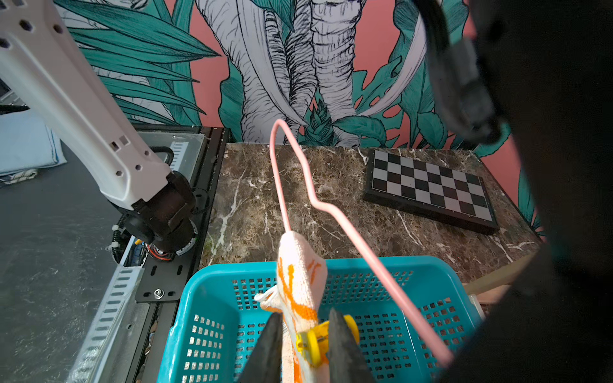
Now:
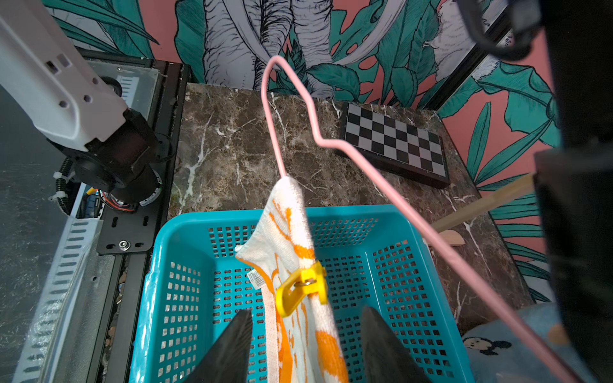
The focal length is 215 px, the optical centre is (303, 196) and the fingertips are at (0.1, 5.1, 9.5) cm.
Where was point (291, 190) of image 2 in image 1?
[294, 245]
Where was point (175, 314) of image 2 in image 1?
[194, 372]
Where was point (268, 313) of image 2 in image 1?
[286, 371]
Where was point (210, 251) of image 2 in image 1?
[234, 303]
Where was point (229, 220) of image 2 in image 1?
[252, 272]
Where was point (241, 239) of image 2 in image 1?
[264, 292]
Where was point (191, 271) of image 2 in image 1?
[214, 324]
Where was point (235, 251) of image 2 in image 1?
[259, 304]
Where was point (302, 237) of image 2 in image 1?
[305, 296]
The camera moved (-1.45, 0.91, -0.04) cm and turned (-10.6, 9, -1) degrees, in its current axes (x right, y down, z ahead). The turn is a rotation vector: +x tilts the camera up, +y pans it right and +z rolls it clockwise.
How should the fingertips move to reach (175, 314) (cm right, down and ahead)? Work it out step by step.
Match in image 1: (194, 372)
Lens distortion: small
Corrected for the turn = (194, 372) rotated by (10.6, -9, 1) degrees = (162, 324)
Shift in x = 162 - 175 = -13 px
Pixels from centre = 162 - 303 = -141 px
Depth = (focal length × move right - pixels from centre × move ahead) / shift = (215 × (-1.45) - (-141) × (-0.04)) / (-13) = (-311.75 - 5.64) / (-13) = -317.39 / (-13) = 24.4 cm
Right of the camera ≈ -14.6 cm
Down from the camera ≈ 12.4 cm
From the fingertips = (right, down, depth) - fingertips = (-14.6, 12.4, 24.4) - (0.1, 5.1, 9.5) = (-14.7, 7.3, 14.9) cm
If I closed now, would that point be between the fingertips? no
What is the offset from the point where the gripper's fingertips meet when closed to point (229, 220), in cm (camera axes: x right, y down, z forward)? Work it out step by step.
Match in image 1: (252, 272)
Lens distortion: small
Corrected for the turn = (252, 272) rotated by (10.6, -9, 1) degrees = (217, 231)
Shift in x = 217 - 229 = -12 px
Pixels from centre = 217 - 303 = -86 px
Depth = (focal length × move right - pixels from centre × move ahead) / shift = (215 × (-1.45) - (-86) × (-0.04)) / (-12) = (-311.75 - 3.44) / (-12) = -315.19 / (-12) = 26.3 cm
Right of the camera ≈ -9.1 cm
Down from the camera ≈ 2.7 cm
From the fingertips = (right, down, depth) - fingertips = (-9.1, 2.7, 26.3) - (0.1, 5.1, 9.5) = (-9.2, -2.4, 16.8) cm
If I closed now, would that point be between the fingertips? no
